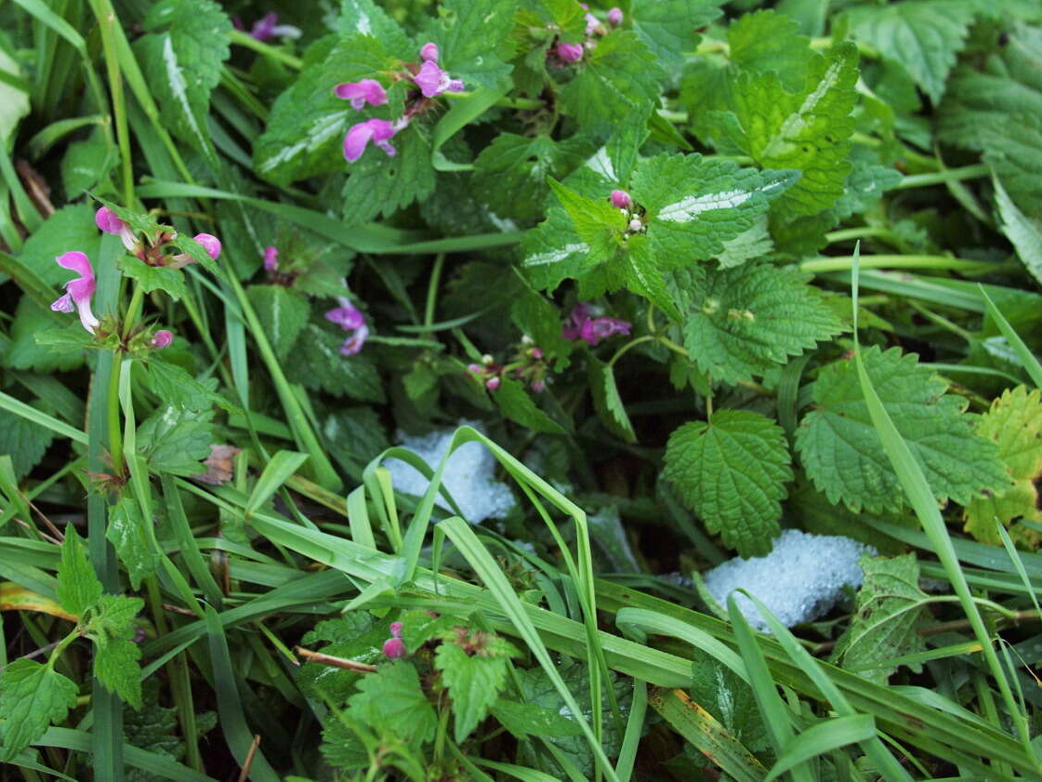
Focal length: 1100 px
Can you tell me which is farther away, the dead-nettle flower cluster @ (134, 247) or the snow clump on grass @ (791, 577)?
snow clump on grass
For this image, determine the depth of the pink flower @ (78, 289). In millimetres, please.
279
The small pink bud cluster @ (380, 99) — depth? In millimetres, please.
320
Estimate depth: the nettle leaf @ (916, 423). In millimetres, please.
313
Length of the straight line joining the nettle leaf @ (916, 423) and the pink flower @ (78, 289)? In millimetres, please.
233
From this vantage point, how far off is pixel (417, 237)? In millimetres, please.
376
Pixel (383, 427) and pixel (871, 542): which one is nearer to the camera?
pixel (871, 542)
